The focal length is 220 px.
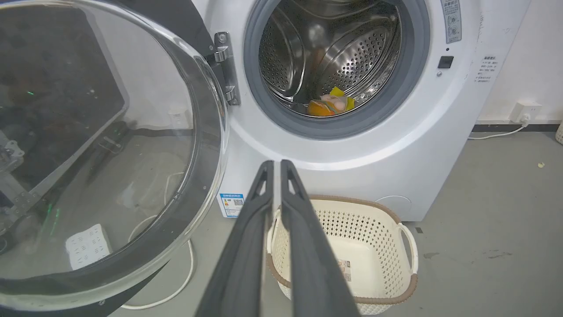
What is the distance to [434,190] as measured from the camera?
1.807 feet

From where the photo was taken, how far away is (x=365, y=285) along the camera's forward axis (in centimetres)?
52.8

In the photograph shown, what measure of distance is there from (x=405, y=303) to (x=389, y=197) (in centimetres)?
25.0

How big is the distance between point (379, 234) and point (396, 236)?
0.074m

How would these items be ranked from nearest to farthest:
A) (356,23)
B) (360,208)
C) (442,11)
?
(442,11)
(360,208)
(356,23)

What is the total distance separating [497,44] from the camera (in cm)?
34.1

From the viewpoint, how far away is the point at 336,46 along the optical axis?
0.727m

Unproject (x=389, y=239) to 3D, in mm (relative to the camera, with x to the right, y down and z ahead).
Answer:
(270, 210, 525)

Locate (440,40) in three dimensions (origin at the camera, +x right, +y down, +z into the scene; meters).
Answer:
(0.282, -0.200, 0.364)

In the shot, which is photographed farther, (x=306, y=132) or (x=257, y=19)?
(x=306, y=132)

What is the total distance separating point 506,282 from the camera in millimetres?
506

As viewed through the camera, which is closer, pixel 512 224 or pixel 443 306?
pixel 443 306

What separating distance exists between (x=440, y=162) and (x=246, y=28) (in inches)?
20.24

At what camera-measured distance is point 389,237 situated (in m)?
0.525

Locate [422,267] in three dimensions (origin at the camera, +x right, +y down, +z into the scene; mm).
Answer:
(380, 302, 560)

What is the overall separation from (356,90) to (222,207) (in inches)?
22.53

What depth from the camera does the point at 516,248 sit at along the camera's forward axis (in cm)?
56.9

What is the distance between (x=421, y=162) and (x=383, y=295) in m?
0.324

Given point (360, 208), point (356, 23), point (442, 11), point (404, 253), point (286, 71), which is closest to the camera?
point (442, 11)

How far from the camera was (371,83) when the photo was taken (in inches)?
25.94

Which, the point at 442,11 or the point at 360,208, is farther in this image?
the point at 360,208

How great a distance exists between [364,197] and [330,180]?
11.4 centimetres

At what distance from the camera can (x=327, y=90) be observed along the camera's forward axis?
0.813 metres
